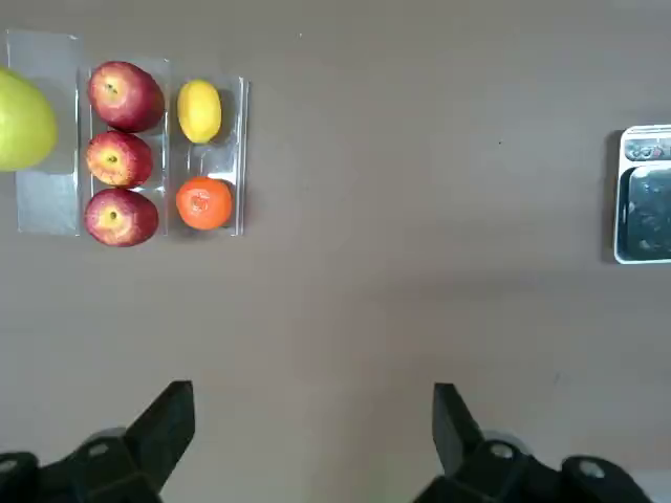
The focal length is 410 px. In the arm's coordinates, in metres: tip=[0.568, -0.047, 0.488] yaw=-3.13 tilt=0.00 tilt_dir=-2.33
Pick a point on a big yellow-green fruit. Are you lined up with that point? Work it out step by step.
Big yellow-green fruit: at (28, 131)
Spot straight below the gripper: (336, 250)
Error right in the picture ~ -0.314 m
Error up in the picture ~ 0.149 m
Picture right, in the arm's axes = (cos(yaw), sin(yaw)) = (cos(-3.13), sin(-3.13)) = (-1.000, -0.012)
Picture up, in the arm's axes = (-sin(yaw), cos(yaw)) = (0.012, -1.000)
Move = error right * picture right + error up * picture up = -0.314 * (-1.000, -0.012) + 0.149 * (0.012, -1.000) = (0.316, -0.145) m
Goal = tip + move = (0.568, -0.047) + (0.316, -0.145) = (0.884, -0.192) m
Distance to move = sqrt(0.316**2 + (-0.145)**2) = 0.348 m
Lined up (within 0.02 m)? 0.348 >= 0.02, so no
